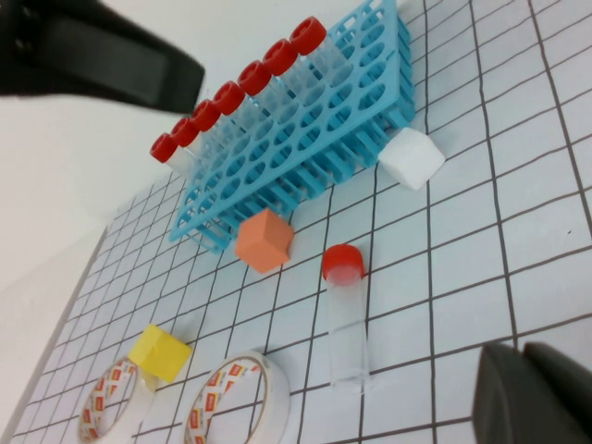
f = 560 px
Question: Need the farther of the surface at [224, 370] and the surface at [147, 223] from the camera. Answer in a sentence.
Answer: For the surface at [224, 370] versus the surface at [147, 223], the deeper object is the surface at [147, 223].

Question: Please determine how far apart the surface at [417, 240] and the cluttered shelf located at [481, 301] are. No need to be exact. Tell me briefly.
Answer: I can't find the cluttered shelf in this picture.

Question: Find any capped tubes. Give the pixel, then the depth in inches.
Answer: [230, 97], 20 inches

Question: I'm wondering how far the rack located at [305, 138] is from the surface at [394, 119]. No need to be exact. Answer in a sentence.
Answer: A string stretched from the surface at [394, 119] to the rack located at [305, 138] would measure 3 inches.

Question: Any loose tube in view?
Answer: yes

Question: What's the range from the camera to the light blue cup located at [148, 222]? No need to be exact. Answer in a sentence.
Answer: The camera can't see the light blue cup from here.

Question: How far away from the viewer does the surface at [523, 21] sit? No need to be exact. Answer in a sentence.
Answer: The camera is separated from the surface at [523, 21] by 17 inches.

